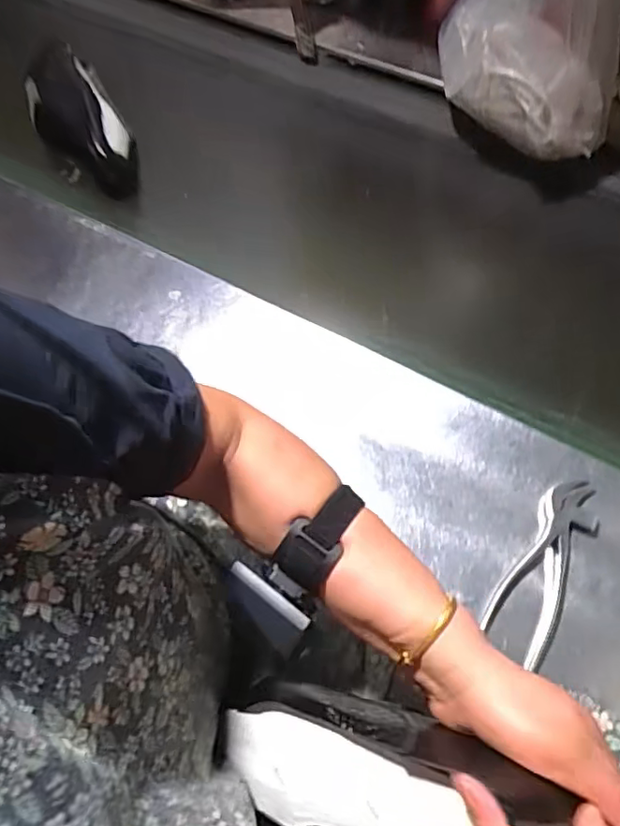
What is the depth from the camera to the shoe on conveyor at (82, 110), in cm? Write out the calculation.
Edges: (40, 50), (128, 198)
Real size parallel to the image plane ≈ 23.9 cm
Size in pixels = √((128 − 40)² + (198 − 50)²) = 172 px
Focal length ≈ 590 px
Distance from the camera = focal length × real size ÷ size in pixels = 590 × 23.9 ÷ 172 = 82.0 cm
